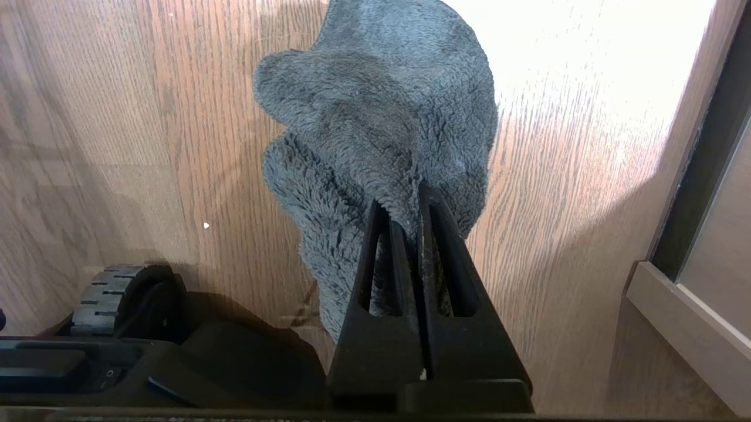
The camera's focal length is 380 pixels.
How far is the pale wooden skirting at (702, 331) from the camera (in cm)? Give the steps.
Real size ≈ 6.6 cm
Edge pixels: (679, 354), (719, 316)
Apparent size = √((719 − 679)² + (354 − 316)²) = 55 px
Distance = focal length × real size ÷ apparent size = 380 × 6.6 ÷ 55 = 45.6 cm
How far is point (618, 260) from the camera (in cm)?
51.7
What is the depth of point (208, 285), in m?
0.56
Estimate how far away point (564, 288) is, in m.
0.54
